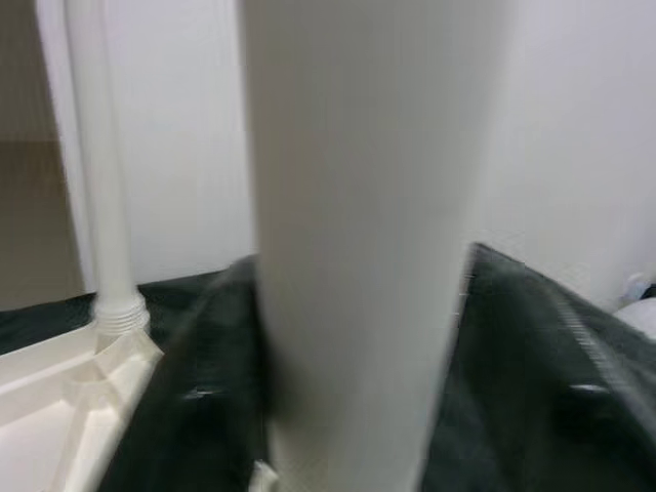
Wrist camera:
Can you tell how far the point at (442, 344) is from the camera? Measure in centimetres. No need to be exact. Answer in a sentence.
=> The camera sees the point at (442, 344) at a depth of 7 centimetres.
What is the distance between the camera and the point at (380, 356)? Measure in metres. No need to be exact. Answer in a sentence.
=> The distance between the lens and the point at (380, 356) is 0.06 metres.
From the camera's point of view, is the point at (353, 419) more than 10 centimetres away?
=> nope
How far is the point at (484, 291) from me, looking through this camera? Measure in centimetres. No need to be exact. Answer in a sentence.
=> Seen from the camera, the point at (484, 291) lies at a depth of 7 centimetres.
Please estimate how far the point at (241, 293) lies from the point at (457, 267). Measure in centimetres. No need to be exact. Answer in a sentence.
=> The vector from the point at (241, 293) to the point at (457, 267) has a length of 4 centimetres.
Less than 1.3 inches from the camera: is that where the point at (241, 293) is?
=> nope
